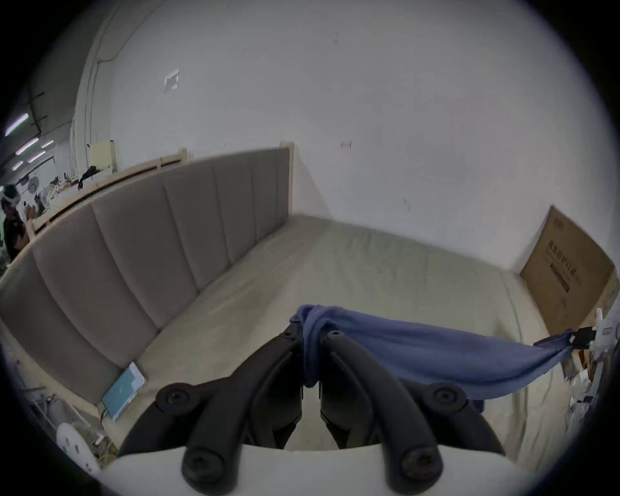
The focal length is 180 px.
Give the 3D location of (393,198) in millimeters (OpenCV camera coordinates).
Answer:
(383, -234, 771)

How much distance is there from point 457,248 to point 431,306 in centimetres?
51.5

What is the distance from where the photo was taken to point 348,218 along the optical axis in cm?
90.3

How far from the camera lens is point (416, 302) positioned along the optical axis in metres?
0.478

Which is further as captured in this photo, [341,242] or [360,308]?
[341,242]

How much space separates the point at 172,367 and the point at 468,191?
1.186 meters

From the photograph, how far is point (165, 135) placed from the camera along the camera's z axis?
3.306ft

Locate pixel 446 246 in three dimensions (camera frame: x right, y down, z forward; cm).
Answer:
(69.5, -1.2, 77.0)

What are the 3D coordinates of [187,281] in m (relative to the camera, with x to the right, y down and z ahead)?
(-0.325, 0.085, 0.412)

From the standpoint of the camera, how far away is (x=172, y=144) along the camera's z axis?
1.036m

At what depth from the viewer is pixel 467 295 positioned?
1.630 feet

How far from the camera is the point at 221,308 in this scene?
42.3cm

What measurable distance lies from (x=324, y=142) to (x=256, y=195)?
41.0 centimetres

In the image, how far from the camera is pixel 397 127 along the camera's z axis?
0.602m

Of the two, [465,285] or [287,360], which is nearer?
[287,360]

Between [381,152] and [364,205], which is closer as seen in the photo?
[381,152]

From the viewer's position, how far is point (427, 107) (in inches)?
19.86

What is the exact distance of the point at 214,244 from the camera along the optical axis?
490 millimetres

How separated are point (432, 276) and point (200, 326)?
0.757 metres

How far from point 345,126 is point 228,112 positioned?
2.222ft

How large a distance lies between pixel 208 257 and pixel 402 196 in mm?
806

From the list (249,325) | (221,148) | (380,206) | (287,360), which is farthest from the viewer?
(221,148)

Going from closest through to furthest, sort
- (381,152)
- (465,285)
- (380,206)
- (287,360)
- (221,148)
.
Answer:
(287,360) → (465,285) → (381,152) → (380,206) → (221,148)
